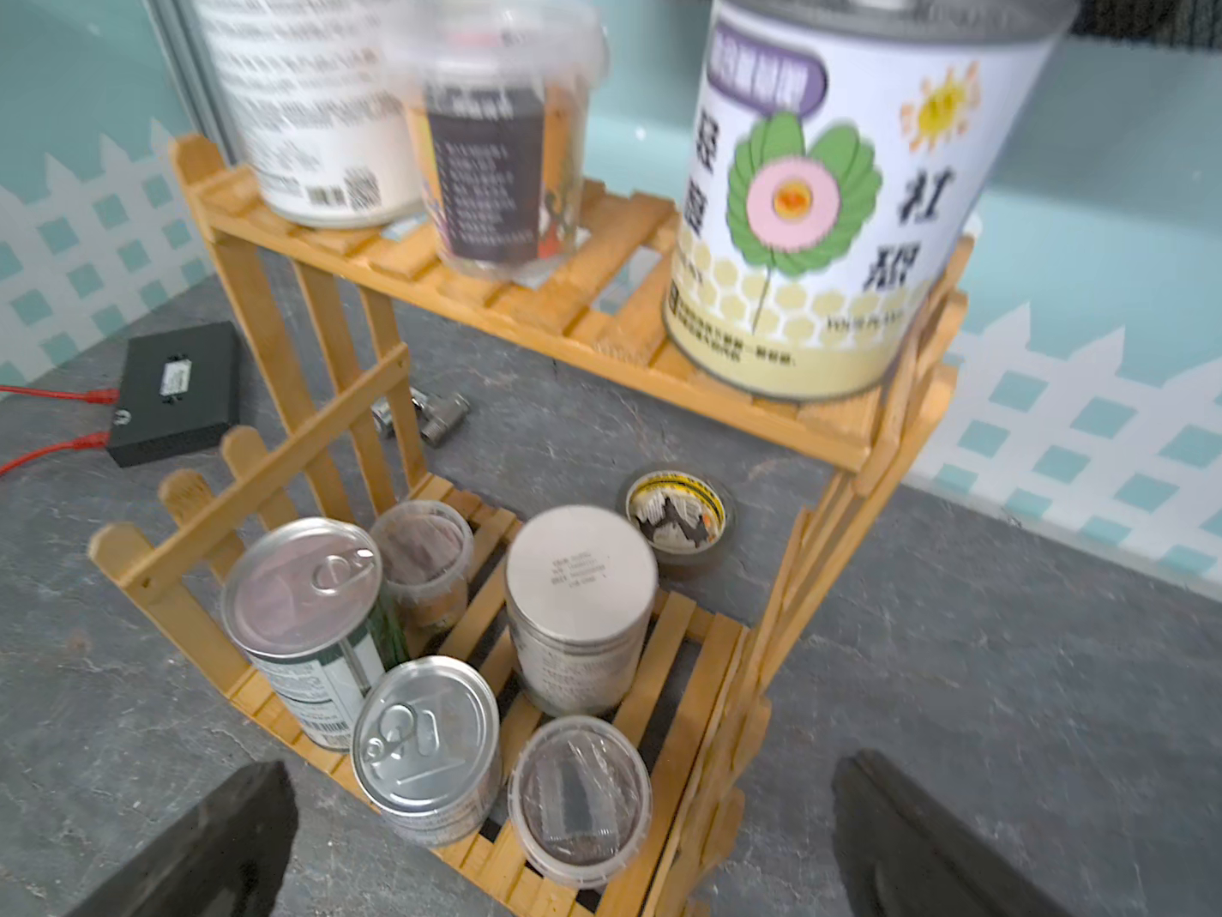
**Depth reading at the flower-labelled tin @ 301,606 in cm? Digits only.**
28.1

**Estimate the physical length of the flower-labelled tin @ 301,606 from the picture. Measure in cm. Digits only.**
9.2

